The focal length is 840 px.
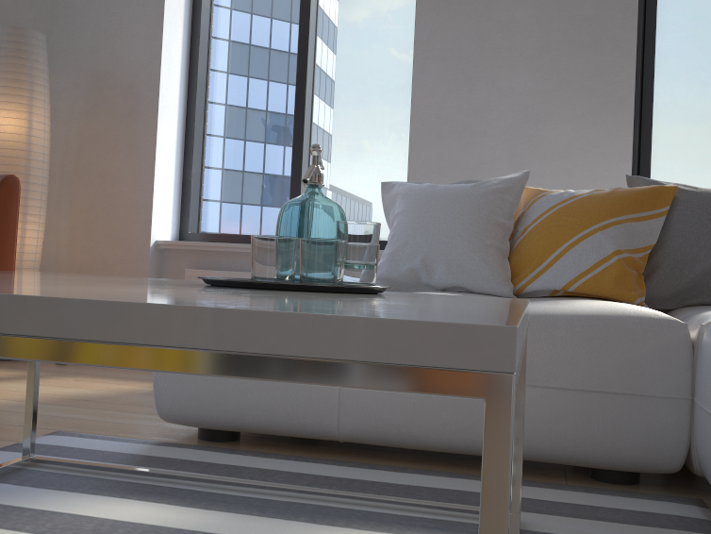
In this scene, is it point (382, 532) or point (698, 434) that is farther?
point (698, 434)

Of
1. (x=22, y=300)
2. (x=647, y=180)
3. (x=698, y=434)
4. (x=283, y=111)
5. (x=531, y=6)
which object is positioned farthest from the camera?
(x=283, y=111)

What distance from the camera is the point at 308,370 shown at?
620 mm

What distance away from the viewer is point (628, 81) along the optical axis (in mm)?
3748

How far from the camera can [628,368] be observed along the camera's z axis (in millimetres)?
1966

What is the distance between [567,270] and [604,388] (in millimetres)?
651

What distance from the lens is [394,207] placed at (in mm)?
2964

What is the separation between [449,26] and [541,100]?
56 centimetres

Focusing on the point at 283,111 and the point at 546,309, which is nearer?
the point at 546,309

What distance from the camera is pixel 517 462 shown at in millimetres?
1635

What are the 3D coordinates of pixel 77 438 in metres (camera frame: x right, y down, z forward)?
(-0.73, 0.45, 2.18)

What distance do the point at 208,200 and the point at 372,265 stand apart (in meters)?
3.37

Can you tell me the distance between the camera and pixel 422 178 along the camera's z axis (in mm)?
3935

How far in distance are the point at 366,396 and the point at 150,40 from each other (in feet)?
9.28

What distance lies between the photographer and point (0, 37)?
3823 mm

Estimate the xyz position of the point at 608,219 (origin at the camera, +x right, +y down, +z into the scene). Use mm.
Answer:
(780, -147, 2599)

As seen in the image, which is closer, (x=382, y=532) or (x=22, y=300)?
(x=22, y=300)

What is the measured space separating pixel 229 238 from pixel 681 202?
2.50m

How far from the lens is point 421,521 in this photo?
161 centimetres

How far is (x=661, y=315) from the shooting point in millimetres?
2007

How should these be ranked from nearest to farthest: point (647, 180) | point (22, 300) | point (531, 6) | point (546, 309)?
point (22, 300), point (546, 309), point (647, 180), point (531, 6)

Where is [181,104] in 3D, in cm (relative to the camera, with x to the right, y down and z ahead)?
(-95, -88, 449)

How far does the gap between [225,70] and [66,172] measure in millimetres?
1044
